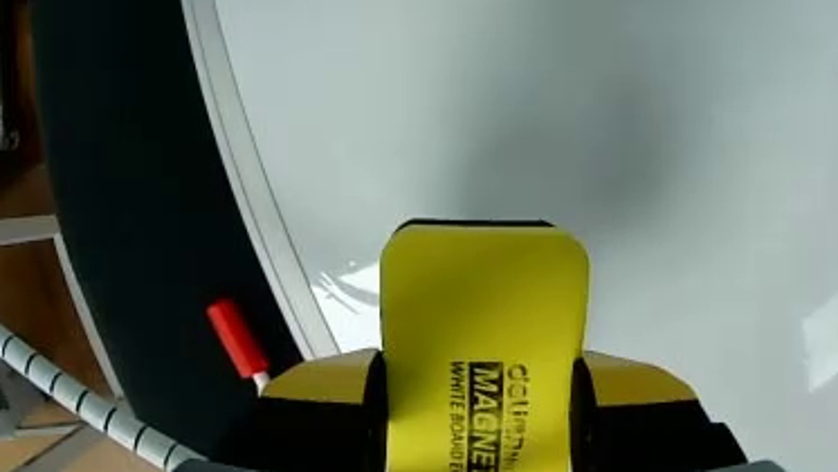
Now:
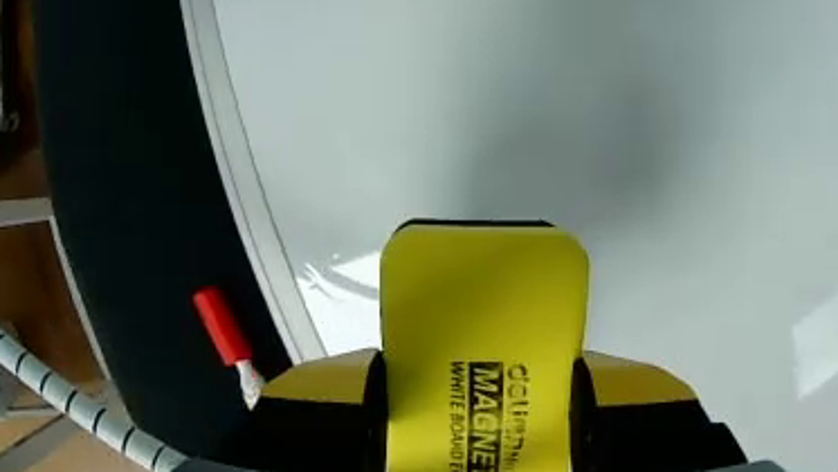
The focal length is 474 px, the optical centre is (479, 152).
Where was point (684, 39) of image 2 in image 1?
[684, 37]
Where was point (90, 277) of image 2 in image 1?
[99, 291]
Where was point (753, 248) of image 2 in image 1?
[759, 242]
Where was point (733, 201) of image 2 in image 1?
[738, 196]
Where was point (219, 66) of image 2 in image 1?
[223, 77]
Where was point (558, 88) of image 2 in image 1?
[562, 90]
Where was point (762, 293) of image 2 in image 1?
[769, 286]
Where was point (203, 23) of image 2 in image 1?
[206, 34]
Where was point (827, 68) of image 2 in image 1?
[826, 62]
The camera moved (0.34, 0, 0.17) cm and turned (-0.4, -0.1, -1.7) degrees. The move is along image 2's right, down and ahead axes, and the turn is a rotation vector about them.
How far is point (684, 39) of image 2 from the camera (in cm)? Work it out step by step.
Same point in image 1: (684, 37)
Lens distortion: too large to triangulate
Depth by eye ≈ 20.4 cm
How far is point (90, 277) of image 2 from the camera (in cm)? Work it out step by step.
Same point in image 1: (99, 291)
Lens distortion: too large to triangulate
Depth by eye ≈ 19.0 cm
